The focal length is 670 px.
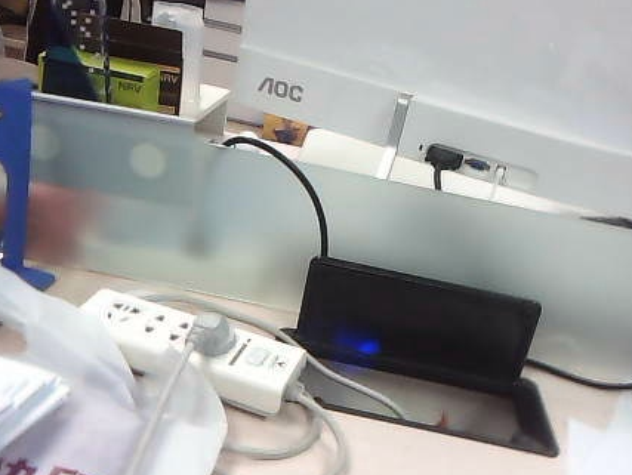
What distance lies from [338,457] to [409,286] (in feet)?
0.622

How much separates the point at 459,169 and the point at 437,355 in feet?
0.805

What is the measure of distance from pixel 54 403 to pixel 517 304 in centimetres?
41.5

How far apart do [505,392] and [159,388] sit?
13.38 inches

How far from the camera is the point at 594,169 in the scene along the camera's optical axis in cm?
75.7

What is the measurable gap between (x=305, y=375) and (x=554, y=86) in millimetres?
422

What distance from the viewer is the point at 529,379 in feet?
2.205

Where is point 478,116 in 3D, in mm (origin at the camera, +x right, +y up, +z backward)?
(189, 141, -776)

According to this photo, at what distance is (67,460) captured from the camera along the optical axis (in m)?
0.424

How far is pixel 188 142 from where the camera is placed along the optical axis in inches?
25.80

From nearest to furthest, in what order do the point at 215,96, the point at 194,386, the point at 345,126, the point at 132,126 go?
the point at 194,386
the point at 132,126
the point at 345,126
the point at 215,96

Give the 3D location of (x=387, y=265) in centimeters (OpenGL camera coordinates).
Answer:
(7.3, -2.9, -68.5)

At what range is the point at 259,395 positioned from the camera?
52.8cm

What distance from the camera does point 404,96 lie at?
798 millimetres

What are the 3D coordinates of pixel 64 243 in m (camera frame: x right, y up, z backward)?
(-0.262, -0.006, -0.709)

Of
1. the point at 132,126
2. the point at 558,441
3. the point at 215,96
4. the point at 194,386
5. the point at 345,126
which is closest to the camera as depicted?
the point at 194,386

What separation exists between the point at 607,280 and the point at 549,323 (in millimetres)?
72

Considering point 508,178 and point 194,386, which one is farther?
point 508,178

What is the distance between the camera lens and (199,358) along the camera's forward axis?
53.9 cm

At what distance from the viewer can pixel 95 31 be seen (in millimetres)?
761

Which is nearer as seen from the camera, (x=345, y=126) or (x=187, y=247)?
(x=187, y=247)

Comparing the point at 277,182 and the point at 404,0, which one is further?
the point at 404,0

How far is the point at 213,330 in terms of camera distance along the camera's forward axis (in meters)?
0.533
